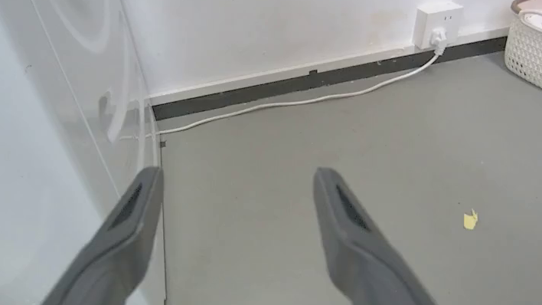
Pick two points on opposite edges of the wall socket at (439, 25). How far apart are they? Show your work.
Real size: about 10.2 cm
Endpoints: (415, 25), (459, 25)
Size in the image = 459 - 415 = 44 px
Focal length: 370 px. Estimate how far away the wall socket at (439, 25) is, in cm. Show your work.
Depth = focal length * real size / size in the image = 370 * 10.2 / 44 = 85.8 cm
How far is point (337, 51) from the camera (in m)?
0.87
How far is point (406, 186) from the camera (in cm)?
66.4
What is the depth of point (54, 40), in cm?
30.1
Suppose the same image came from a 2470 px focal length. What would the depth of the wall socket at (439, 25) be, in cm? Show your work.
Depth = focal length * real size / size in the image = 2470 * 10.2 / 44 = 572.6 cm
